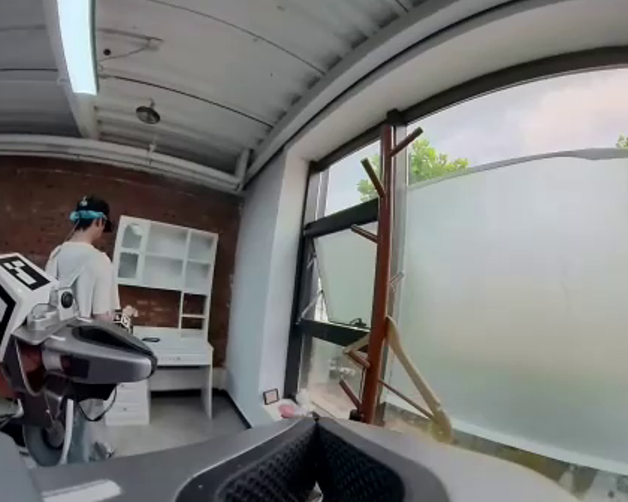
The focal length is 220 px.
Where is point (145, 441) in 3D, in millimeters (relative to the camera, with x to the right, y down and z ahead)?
(-1413, 1455, 1167)

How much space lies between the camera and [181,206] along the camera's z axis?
248.9 cm

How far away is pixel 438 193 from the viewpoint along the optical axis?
3.837 ft

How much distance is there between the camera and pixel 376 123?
1612 mm

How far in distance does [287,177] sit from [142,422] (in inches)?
101.90

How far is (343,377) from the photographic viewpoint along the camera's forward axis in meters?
1.423

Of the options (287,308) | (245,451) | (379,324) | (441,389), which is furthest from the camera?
(287,308)

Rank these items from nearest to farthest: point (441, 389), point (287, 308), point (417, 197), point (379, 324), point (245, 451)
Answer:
point (245, 451) < point (379, 324) < point (441, 389) < point (417, 197) < point (287, 308)

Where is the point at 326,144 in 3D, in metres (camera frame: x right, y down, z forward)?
(0.104, -0.913, 1.918)

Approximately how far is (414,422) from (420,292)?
721mm

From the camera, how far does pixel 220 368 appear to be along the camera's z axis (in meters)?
2.435

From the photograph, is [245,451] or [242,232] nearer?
[245,451]

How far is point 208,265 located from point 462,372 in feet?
7.968

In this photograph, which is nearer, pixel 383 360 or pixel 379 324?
pixel 379 324

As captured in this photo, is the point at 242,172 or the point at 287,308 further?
the point at 242,172

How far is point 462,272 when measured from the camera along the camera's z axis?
3.179 feet

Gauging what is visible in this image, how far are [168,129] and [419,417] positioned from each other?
326.4 centimetres

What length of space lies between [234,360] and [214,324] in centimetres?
53.5

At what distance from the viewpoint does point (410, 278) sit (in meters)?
1.203

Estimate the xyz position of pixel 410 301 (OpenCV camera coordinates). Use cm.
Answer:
(53.3, 26.1, 116.6)

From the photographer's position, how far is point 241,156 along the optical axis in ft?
8.442

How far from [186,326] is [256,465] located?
2701 millimetres

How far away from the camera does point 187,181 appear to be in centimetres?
256.3
